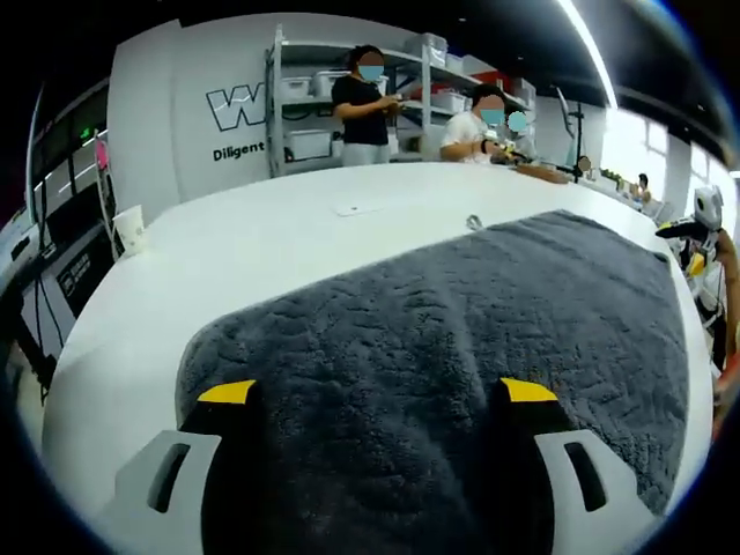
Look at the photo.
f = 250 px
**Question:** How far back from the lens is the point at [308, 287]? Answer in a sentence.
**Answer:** The depth is 19.5 cm.

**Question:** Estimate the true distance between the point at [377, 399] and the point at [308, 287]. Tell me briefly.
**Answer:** Best guess: 11.4 cm.

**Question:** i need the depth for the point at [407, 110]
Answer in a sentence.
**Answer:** The point at [407, 110] sits about 254.1 cm away.

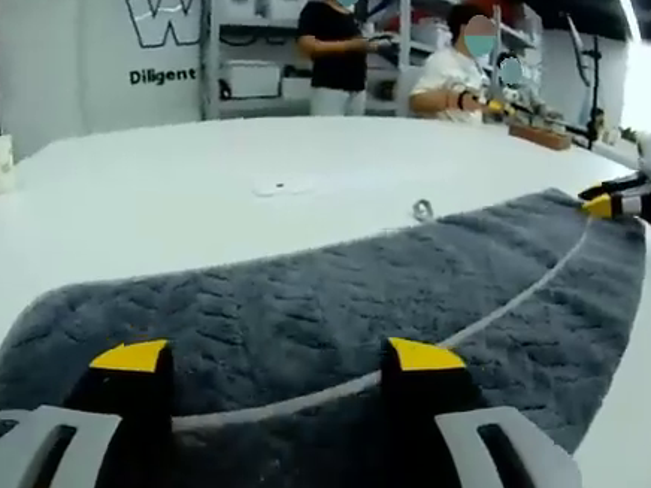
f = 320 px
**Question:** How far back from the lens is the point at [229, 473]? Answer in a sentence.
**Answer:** The depth is 9.2 cm.

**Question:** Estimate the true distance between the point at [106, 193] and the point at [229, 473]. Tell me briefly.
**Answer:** Best guess: 35.8 cm.

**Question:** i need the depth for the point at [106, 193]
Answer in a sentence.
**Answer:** The point at [106, 193] sits about 31.9 cm away.

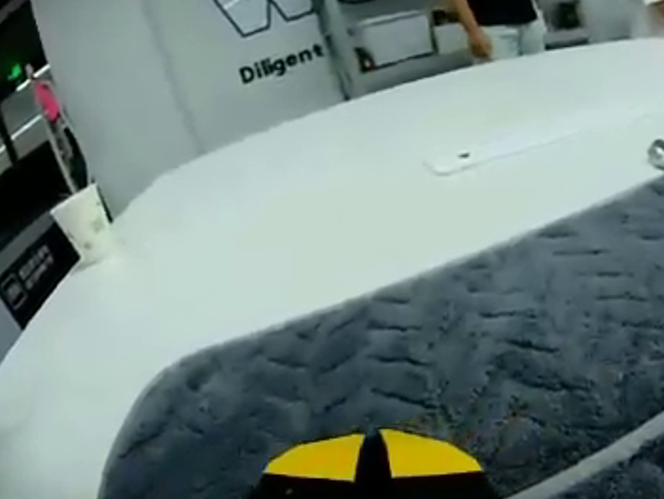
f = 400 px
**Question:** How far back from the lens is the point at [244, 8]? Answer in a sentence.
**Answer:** The depth is 212.7 cm.

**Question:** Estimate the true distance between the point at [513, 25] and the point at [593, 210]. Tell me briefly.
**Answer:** Best guess: 158.3 cm.

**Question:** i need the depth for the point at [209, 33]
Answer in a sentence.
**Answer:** The point at [209, 33] sits about 214.9 cm away.

